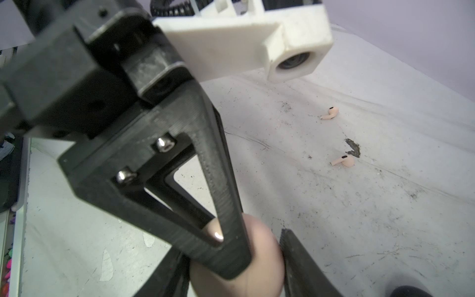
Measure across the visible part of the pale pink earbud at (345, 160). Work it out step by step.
Physical size ≈ 2.8 cm
Endpoints: (334, 160), (354, 161)
Size in pixels = √((354 − 334)² + (161 − 160)²) = 20 px
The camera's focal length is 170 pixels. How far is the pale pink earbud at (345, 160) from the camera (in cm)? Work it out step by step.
Distance from the camera = focal length × physical size ÷ size in pixels = 170 × 2.8 ÷ 20 = 23.8 cm
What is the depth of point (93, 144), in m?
0.07
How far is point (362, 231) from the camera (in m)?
0.20
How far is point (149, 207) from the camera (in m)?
0.07
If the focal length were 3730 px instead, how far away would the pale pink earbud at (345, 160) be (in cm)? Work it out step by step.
Distance from the camera = focal length × physical size ÷ size in pixels = 3730 × 2.8 ÷ 20 = 522.2 cm
